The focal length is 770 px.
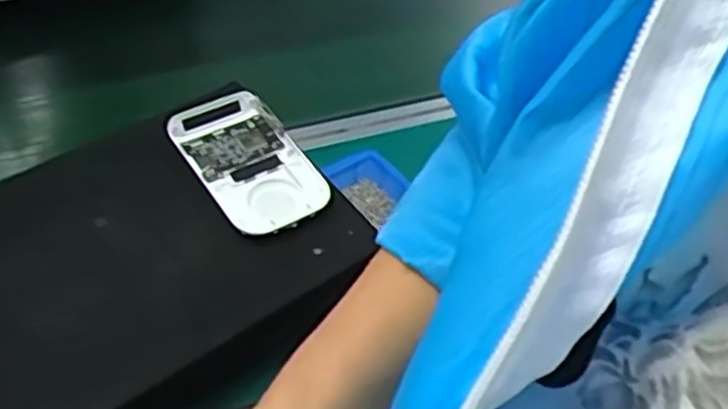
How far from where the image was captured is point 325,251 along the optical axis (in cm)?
71.6

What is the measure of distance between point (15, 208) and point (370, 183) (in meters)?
0.374

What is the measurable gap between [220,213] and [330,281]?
0.136 m

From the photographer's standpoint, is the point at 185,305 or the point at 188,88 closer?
the point at 185,305

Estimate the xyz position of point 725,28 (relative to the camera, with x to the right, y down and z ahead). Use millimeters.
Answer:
(72, -35, 153)

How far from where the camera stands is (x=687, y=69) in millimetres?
153

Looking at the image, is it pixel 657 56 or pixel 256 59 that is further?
pixel 256 59

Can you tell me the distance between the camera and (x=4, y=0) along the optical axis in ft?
6.885

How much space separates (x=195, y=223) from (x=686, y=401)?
2.046 feet

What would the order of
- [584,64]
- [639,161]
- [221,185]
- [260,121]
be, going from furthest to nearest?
[260,121] > [221,185] > [584,64] > [639,161]

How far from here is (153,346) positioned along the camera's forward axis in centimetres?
65.5

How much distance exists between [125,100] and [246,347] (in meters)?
0.655

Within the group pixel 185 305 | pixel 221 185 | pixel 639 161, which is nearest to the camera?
pixel 639 161

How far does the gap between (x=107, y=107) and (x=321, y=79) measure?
34.0 centimetres

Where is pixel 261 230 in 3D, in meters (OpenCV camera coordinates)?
(-0.097, 0.024, 0.725)

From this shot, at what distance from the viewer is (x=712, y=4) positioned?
0.154 metres

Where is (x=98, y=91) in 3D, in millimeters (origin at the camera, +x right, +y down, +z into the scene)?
(-416, -177, 1209)

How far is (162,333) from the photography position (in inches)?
26.16

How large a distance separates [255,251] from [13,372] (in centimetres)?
22.8

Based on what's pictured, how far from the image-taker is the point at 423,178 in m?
0.429

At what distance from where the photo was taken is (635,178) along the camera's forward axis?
5.96 inches

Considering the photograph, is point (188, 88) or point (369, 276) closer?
point (369, 276)

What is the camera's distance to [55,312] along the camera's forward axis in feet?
2.248
